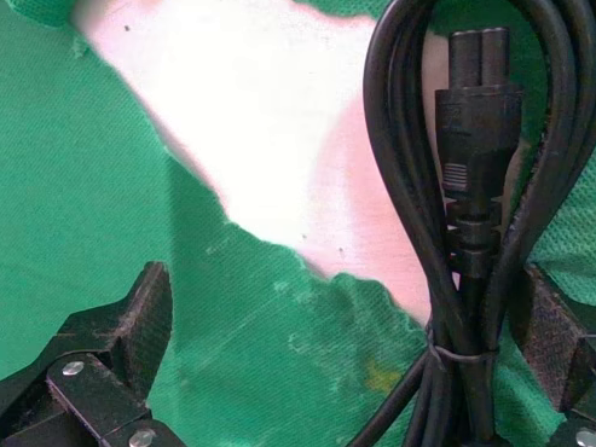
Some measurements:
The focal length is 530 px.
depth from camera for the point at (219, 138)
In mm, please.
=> 182
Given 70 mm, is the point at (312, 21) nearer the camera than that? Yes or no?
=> no
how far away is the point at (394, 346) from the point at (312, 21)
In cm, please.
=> 11.0
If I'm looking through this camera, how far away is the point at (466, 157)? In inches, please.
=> 5.4
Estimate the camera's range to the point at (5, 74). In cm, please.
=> 21.0
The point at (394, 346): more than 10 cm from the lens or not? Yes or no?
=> yes
